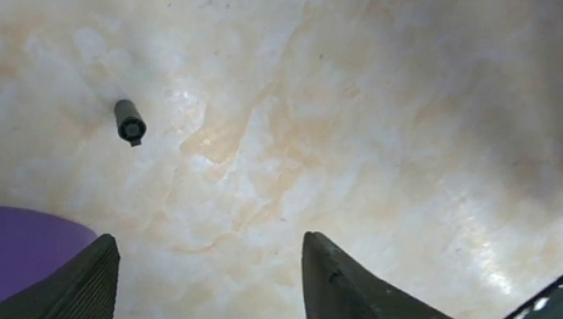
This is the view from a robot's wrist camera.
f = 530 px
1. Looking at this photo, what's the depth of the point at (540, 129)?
352 millimetres
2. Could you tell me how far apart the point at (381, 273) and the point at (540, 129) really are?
133 millimetres
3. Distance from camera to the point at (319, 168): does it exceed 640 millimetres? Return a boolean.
false
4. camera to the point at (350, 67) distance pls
293 millimetres
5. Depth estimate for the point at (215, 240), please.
297 millimetres
